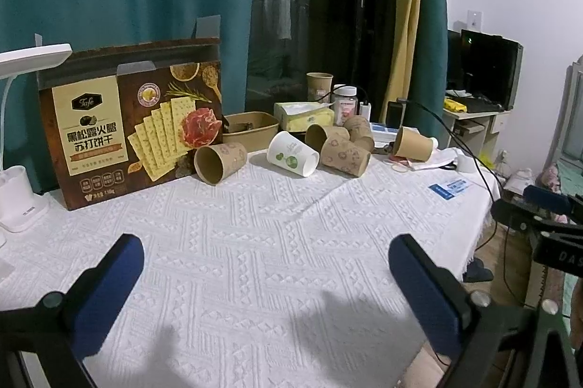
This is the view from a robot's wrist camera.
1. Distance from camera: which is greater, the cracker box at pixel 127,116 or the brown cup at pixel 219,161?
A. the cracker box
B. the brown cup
B
